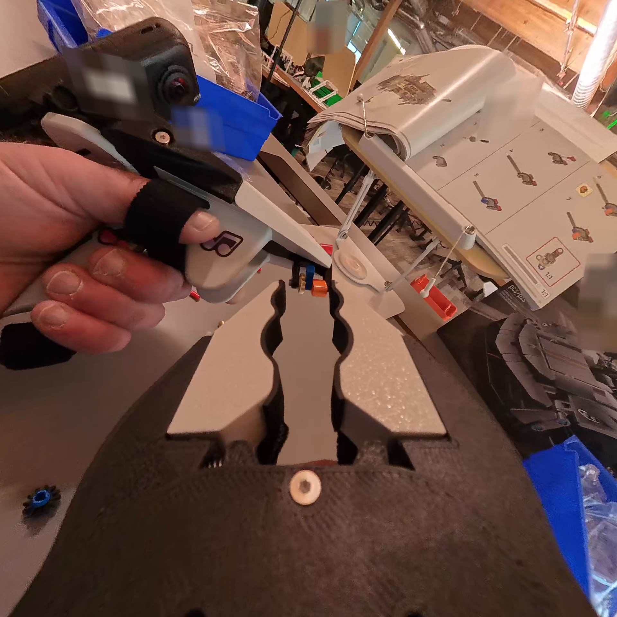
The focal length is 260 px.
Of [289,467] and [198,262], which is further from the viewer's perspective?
[198,262]

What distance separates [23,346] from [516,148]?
1.693 feet

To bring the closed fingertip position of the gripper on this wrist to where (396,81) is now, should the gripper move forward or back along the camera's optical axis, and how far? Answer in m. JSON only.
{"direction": "forward", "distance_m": 0.239}

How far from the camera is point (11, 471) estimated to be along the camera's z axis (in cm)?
13.3

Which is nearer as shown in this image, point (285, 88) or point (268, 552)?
point (268, 552)

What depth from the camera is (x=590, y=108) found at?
13.892 ft

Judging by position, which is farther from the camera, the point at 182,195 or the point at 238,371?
the point at 182,195

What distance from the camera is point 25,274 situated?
0.400 ft

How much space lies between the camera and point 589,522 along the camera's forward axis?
0.231 meters

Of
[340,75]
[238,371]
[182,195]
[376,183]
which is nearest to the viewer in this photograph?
[238,371]

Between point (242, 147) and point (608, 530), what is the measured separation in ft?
2.295

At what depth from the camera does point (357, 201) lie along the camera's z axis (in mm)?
440

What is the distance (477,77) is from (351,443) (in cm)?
48.0

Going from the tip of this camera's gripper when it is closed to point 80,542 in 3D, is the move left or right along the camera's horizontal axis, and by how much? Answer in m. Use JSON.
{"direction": "left", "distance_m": 0.041}

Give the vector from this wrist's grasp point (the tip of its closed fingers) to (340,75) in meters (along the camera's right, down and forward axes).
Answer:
(0.219, -1.598, 1.641)

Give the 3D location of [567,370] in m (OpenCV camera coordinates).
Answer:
(0.364, 0.086, 0.363)

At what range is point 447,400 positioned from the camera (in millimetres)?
71

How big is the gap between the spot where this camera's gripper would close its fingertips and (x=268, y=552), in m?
0.124

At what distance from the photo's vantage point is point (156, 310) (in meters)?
0.154

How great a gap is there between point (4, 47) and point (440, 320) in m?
0.808

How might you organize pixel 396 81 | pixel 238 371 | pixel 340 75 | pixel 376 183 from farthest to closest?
pixel 376 183 > pixel 340 75 > pixel 396 81 > pixel 238 371

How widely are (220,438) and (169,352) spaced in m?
0.177

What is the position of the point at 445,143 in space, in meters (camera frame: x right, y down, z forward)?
(0.188, -0.226, 0.355)

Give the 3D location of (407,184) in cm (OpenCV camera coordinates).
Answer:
(12.9, -16.1, 33.8)

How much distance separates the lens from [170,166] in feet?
0.401

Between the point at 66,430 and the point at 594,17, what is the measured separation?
6.521 m

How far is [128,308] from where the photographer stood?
0.444 feet
